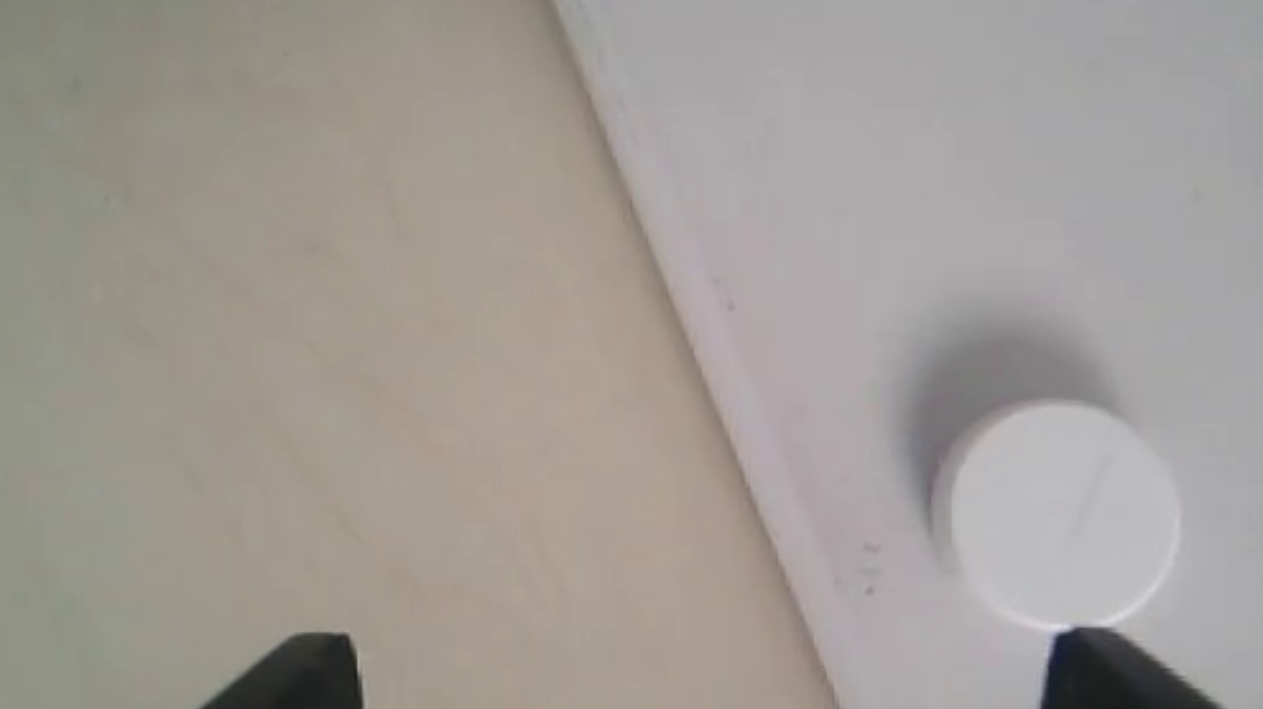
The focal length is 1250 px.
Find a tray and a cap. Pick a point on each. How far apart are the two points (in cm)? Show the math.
Tray: at (1205, 90), depth: about 22.9 cm
Cap: at (1057, 518), depth: about 20.8 cm
Difference in the image plane: about 8.2 cm
Depth difference = 22.9 - 20.8 = 2.1 cm
Total distance = sqrt(difference in the image plane^2 + depth difference^2) = sqrt(8.2^2 + 2.1^2) = 8.5 cm
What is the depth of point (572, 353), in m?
0.23
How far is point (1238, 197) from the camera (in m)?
0.23
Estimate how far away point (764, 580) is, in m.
0.22
